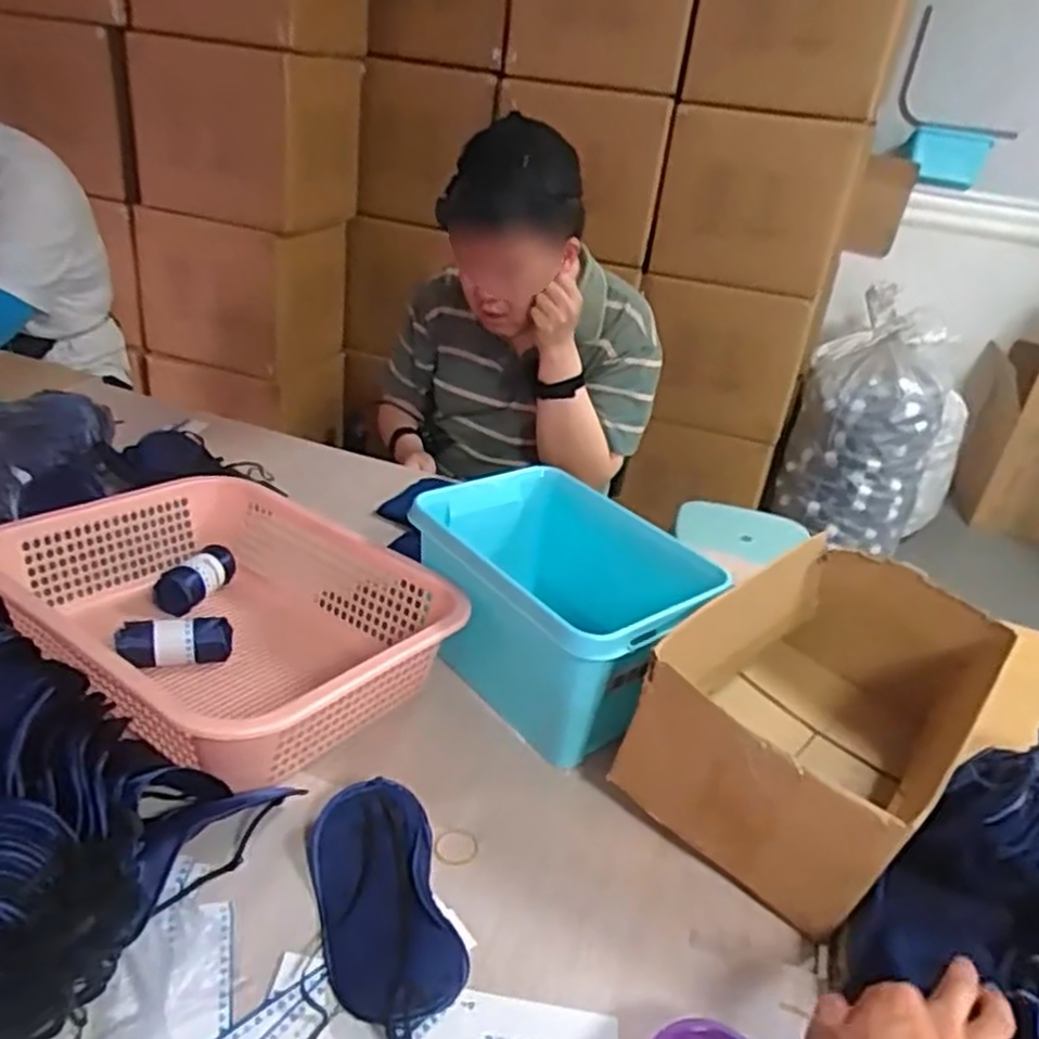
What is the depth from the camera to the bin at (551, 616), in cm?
79.6
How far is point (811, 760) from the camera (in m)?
0.65
